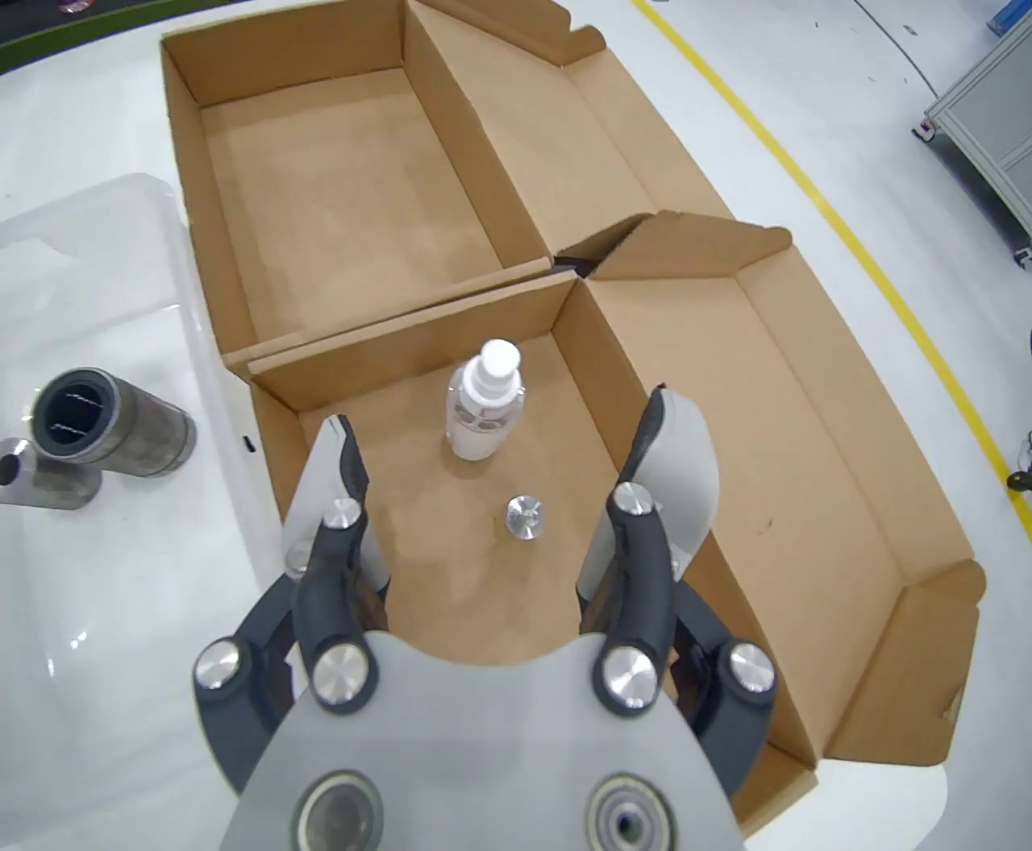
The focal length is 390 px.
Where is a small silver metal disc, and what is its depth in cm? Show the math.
Pixel: (526, 516)
Edges: (524, 495), (524, 540)
Apparent size = 540 - 495 = 45 px
Real size ≈ 3.1 cm
Distance from the camera = focal length * real size / apparent size = 390 * 3.1 / 45 = 26.9 cm
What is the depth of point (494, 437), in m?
0.22
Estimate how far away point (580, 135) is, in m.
0.38
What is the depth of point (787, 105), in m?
1.60
